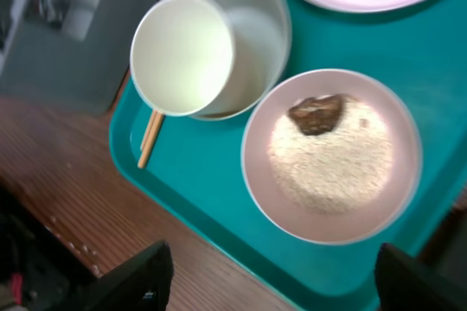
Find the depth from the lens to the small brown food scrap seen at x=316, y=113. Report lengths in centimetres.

Approx. 21 cm.

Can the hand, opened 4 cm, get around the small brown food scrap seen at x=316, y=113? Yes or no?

Yes.

